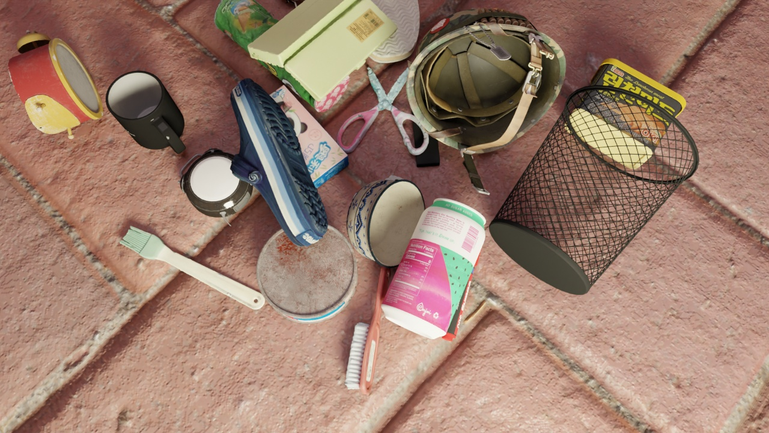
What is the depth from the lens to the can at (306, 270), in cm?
73.1
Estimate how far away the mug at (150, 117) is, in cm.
77.7
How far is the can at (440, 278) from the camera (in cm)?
70.7
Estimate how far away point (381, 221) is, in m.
0.70
